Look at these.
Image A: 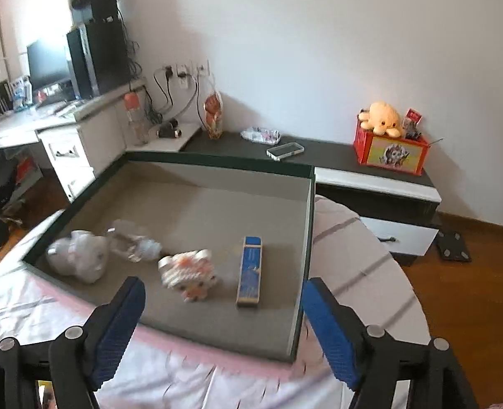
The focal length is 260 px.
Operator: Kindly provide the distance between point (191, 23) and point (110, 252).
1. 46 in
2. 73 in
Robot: 1. 46 in
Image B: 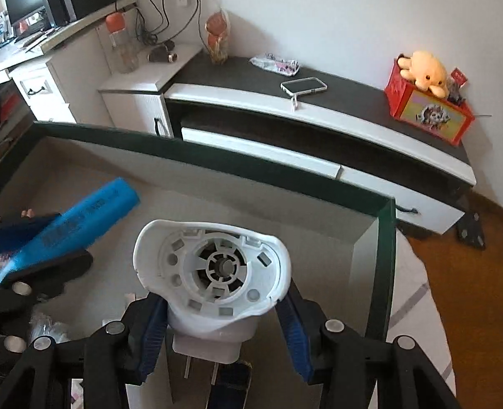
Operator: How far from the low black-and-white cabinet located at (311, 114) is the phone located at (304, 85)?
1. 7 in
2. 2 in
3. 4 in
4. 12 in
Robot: 1. 7 in
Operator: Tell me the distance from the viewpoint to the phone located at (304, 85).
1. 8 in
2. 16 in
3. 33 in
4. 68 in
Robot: 3. 33 in
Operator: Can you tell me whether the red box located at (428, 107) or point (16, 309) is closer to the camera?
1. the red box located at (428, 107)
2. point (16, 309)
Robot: 2. point (16, 309)
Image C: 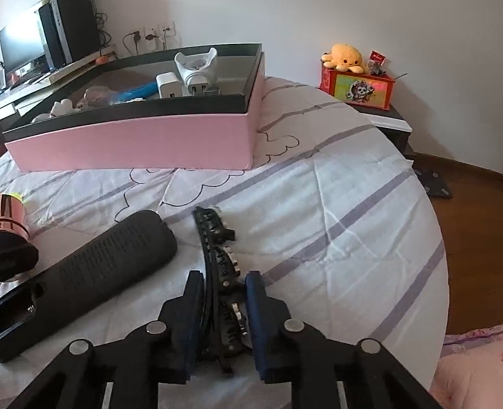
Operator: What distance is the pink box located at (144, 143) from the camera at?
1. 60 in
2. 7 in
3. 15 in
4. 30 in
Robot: 2. 7 in
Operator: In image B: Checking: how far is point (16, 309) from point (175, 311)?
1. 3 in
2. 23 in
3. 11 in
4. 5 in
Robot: 1. 3 in
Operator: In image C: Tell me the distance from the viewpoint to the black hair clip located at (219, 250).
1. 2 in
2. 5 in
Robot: 2. 5 in
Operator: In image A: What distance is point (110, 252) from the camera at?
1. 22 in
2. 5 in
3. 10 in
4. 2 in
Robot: 3. 10 in
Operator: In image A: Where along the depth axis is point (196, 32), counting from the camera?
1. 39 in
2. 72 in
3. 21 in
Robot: 1. 39 in
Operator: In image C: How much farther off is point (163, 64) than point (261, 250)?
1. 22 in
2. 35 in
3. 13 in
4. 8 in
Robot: 4. 8 in
